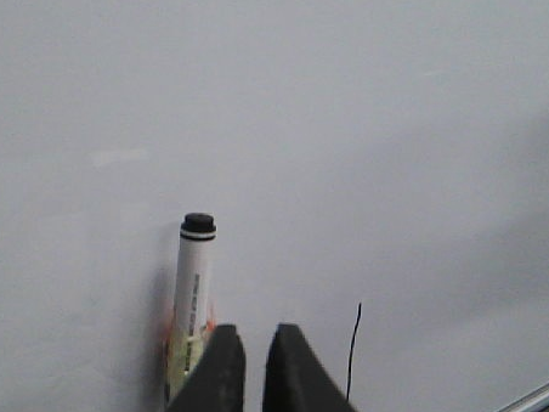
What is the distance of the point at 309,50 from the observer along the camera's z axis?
0.919 feet

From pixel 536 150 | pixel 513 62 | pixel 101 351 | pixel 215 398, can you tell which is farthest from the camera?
pixel 536 150

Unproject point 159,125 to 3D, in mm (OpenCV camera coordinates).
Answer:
(-48, -33, 247)

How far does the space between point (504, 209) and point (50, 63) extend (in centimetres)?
31.5

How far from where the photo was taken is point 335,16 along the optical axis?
0.931ft

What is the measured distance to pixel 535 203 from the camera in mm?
434

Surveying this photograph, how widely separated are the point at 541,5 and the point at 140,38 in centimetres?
26.5

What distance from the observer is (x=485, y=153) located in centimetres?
38.4

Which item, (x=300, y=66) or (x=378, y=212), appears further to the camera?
(x=378, y=212)

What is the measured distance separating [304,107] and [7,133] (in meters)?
0.14

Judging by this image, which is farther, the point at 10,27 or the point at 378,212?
the point at 378,212

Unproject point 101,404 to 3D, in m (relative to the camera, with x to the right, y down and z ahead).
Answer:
(-0.078, 0.089, 0.269)

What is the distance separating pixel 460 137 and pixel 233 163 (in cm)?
16.1

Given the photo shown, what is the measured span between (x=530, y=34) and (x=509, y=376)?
26.5 cm

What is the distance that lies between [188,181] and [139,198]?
0.02 meters

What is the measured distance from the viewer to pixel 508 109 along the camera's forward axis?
0.39 meters

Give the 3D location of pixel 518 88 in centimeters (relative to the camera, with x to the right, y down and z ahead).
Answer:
(15.4, -7.5, 38.5)

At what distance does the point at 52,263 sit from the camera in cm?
23.6

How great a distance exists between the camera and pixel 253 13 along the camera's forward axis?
0.845ft

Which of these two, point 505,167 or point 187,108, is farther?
point 505,167

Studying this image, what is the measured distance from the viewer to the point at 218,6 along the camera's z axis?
24.6cm

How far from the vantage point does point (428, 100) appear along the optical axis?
33.9cm

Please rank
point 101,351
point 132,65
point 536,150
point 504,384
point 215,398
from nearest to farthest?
point 215,398 → point 132,65 → point 101,351 → point 536,150 → point 504,384
